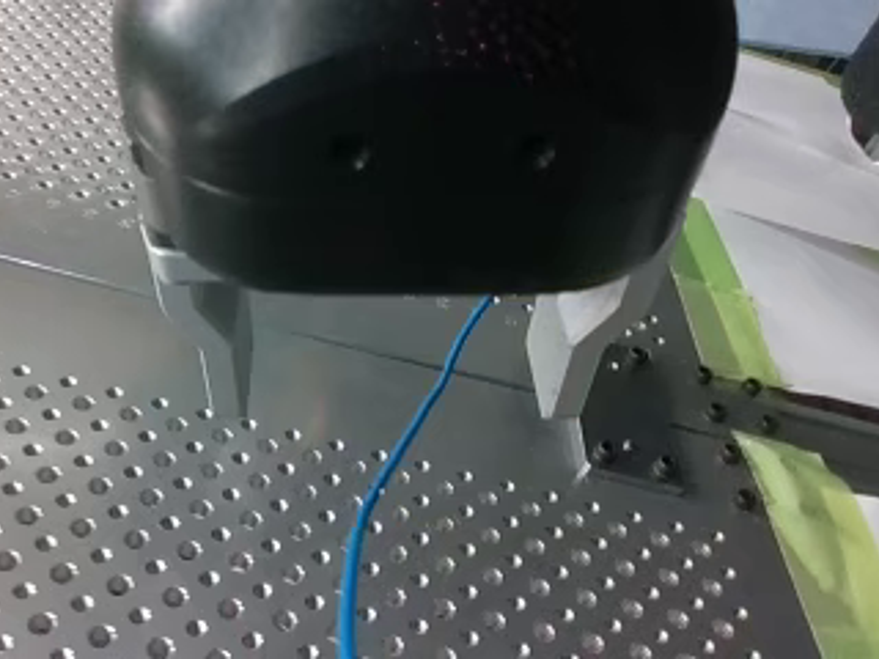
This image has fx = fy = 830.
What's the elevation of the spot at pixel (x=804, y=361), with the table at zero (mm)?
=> roughly 0 mm
